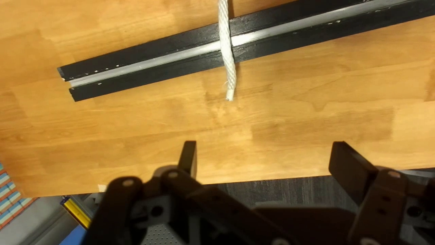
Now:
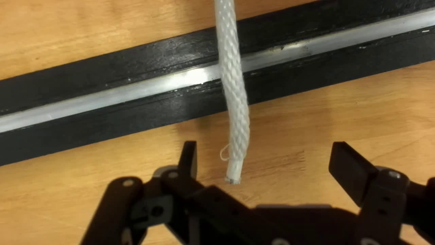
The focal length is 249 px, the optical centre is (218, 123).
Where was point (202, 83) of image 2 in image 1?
[213, 51]
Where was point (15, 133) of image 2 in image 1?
[127, 75]
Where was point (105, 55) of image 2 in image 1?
[165, 38]
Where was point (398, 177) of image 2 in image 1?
on the gripper
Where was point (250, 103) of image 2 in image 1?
[238, 62]
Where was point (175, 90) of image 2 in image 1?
[199, 55]
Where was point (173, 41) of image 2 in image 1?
[197, 30]
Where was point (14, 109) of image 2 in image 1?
[125, 64]
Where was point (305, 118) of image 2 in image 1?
[273, 65]
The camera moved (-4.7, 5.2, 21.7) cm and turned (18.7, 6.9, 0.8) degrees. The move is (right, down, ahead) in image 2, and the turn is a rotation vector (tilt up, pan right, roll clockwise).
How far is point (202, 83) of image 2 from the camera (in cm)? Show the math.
Match in image 1: (213, 51)
Lens distortion: small
Corrected for the turn = (213, 51) rotated by (-18.7, -6.9, -0.8) degrees = (183, 134)
Disparity in y = 134 - 83 = 51 px
Pixels from centre = 134 - 123 = 11 px
Depth = (focal length * move down - pixels from centre * move ahead) / disparity = (249 * 5.2 - 11 * 21.7) / 51 = (1294.8 - 238.7) / 51 = 1056.1 / 51 = 20.7 cm
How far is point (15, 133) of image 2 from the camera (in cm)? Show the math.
Match in image 1: (127, 75)
Lens distortion: small
Corrected for the turn = (127, 75) rotated by (-18.7, -6.9, -0.8) degrees = (92, 158)
Disparity in x = 92 - 15 = 77 px
Pixels from centre = 92 - 218 = -126 px
Depth = (focal length * move right - pixels from centre * move ahead) / disparity = (249 * (-4.7) - (-126) * 21.7) / 77 = (-1170.3 - (-2734.2)) / 77 = 1563.9 / 77 = 20.3 cm
